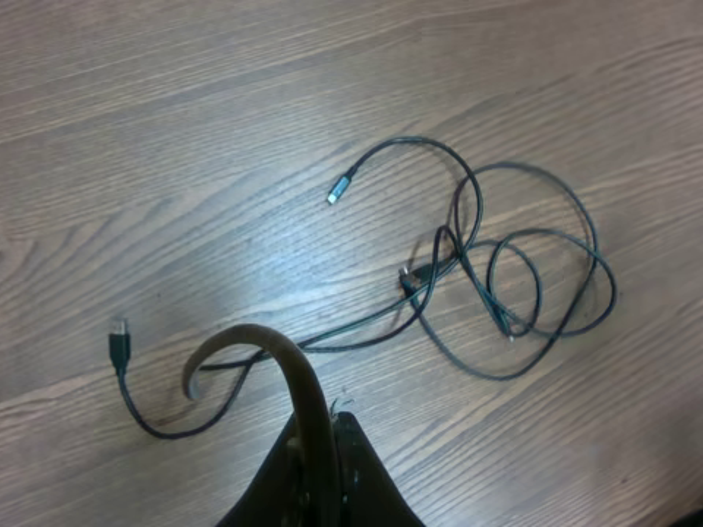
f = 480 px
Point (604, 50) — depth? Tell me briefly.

Approximately 551 mm.

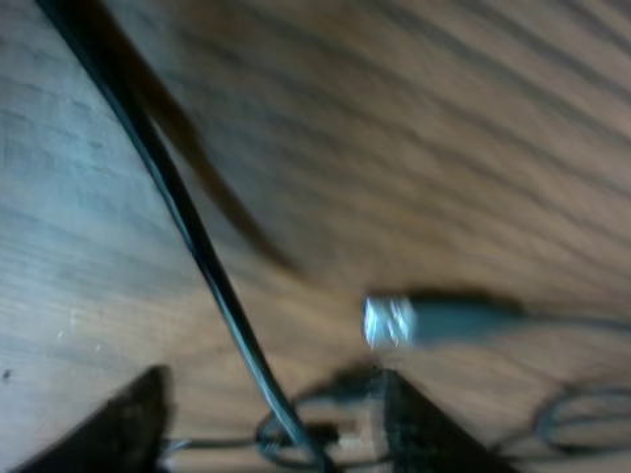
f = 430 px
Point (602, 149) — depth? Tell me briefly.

Approximately 94 mm.

